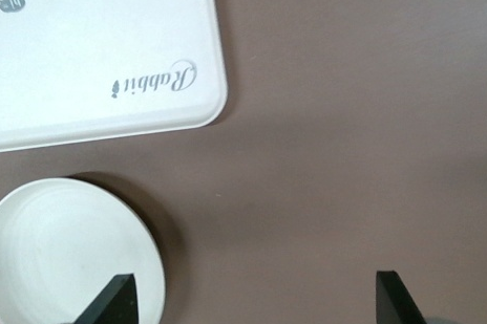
Query: Which vertical rule-of-thirds line is the round plate at (61, 272) farther from: right or left?
Result: Right
Query: Of the two sideways gaps around the Rabbit tray at (71, 15), is the gap to the left border the larger one?
Result: No
Query: Facing the lens head-on, would the Rabbit tray at (71, 15) be off to your left or right?
Result: Right
